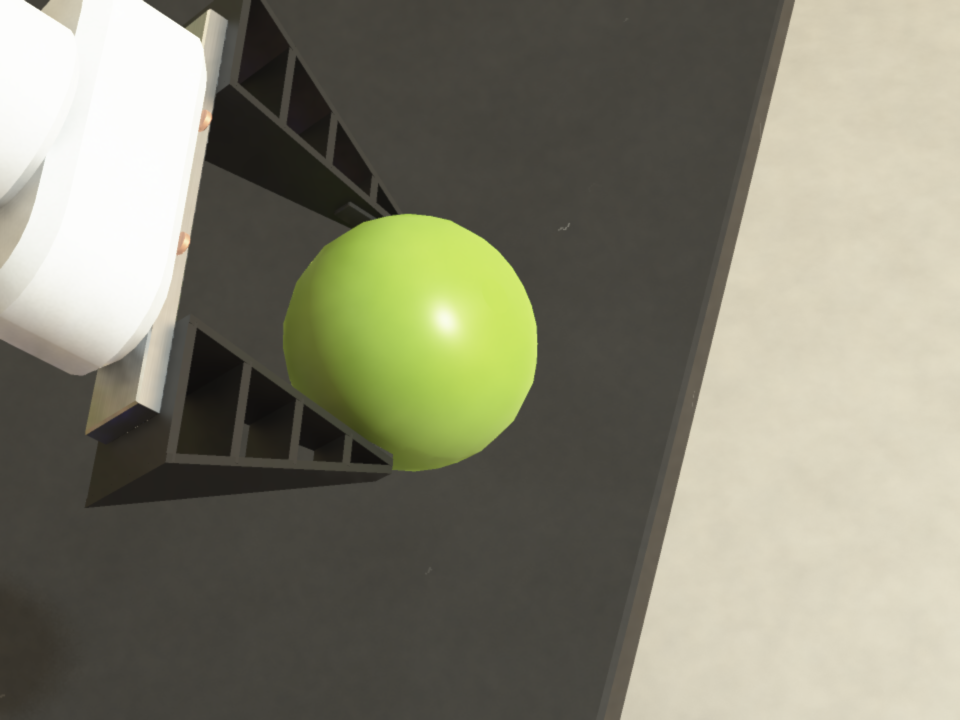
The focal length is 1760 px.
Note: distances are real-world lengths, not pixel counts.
d(the spot at [469, 345], the spot at [415, 441]): 2.6 cm
the spot at [140, 150] camera range: 36.0 cm
front-most of the spot at [14, 67], the spot at [469, 345]: The spot at [14, 67]
camera depth of the spot at [415, 441]: 40.0 cm
